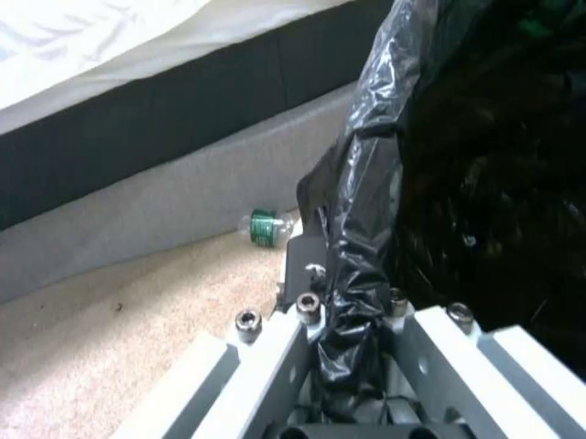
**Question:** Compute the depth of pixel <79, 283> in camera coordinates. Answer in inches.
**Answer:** Somewhere near 26.0 inches.

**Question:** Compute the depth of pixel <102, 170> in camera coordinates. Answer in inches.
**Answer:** Somewhere near 20.8 inches.

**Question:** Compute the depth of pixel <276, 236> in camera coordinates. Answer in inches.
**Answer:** Somewhere near 24.7 inches.

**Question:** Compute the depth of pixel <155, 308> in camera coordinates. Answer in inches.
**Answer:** Somewhere near 23.2 inches.

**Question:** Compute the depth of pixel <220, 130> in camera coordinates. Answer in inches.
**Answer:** Somewhere near 23.0 inches.

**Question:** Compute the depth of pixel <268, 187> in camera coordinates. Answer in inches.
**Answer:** Somewhere near 26.2 inches.

